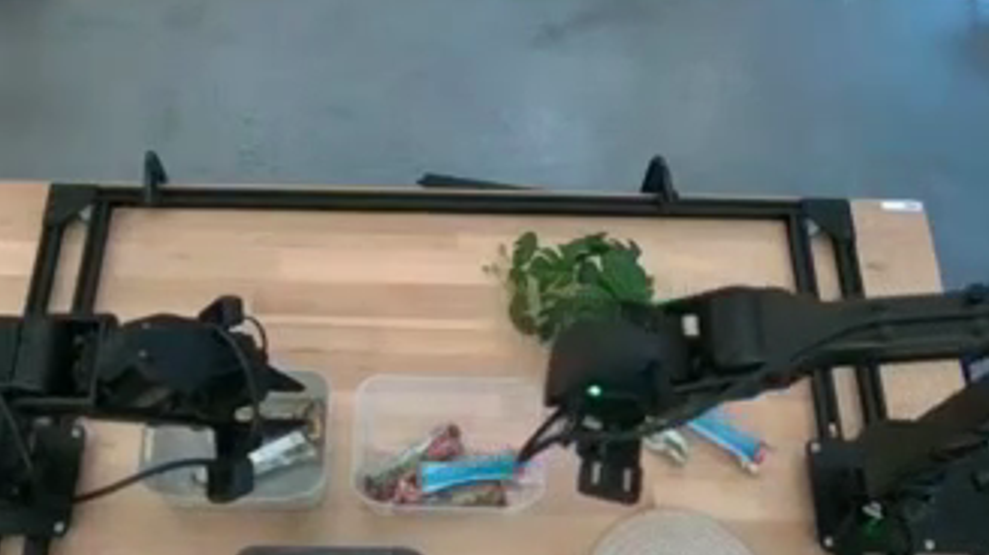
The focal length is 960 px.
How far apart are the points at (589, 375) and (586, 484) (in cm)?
13.8
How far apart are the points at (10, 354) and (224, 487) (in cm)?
20.1
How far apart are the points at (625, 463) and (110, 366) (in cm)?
43.1
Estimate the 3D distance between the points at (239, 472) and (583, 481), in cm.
29.1
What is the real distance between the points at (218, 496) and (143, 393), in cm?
13.1
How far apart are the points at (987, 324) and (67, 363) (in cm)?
67.1
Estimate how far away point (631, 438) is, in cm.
84.6
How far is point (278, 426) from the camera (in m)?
0.87
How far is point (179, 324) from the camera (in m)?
0.74
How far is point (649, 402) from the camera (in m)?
0.77
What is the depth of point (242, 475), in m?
0.81
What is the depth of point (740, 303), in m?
0.69
